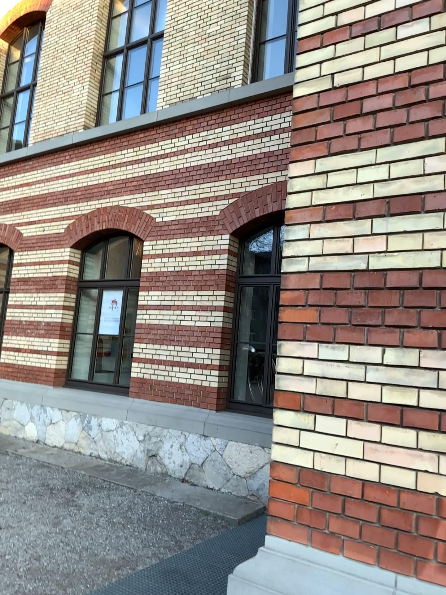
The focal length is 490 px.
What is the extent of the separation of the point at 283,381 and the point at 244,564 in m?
0.72

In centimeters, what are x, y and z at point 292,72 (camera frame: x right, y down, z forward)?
(32, -100, 226)

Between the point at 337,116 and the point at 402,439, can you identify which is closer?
the point at 402,439

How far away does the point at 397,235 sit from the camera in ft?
6.06

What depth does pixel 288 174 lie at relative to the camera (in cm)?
219

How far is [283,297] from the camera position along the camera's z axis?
209 centimetres

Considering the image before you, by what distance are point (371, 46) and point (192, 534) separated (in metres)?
4.08

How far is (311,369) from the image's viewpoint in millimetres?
1969

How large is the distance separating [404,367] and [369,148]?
87cm

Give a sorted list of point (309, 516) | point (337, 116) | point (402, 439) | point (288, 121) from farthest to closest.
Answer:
point (288, 121) → point (337, 116) → point (309, 516) → point (402, 439)

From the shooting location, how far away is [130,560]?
13.3 ft

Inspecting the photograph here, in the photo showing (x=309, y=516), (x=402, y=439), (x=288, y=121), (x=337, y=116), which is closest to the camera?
(x=402, y=439)

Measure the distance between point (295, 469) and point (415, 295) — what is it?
82 cm

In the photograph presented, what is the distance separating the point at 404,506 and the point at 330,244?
1.00 meters

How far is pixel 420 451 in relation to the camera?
1690 mm

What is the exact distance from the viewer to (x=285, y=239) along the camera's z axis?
2.12 metres

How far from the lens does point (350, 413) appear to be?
1.85 m

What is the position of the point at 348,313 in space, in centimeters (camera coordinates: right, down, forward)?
(49, 9, 192)

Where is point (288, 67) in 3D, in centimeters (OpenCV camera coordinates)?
(30, -103, 228)

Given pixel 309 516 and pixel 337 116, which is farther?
pixel 337 116

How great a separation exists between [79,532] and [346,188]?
368 centimetres

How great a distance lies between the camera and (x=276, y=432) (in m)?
2.02

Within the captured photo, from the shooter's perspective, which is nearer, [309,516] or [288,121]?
[309,516]
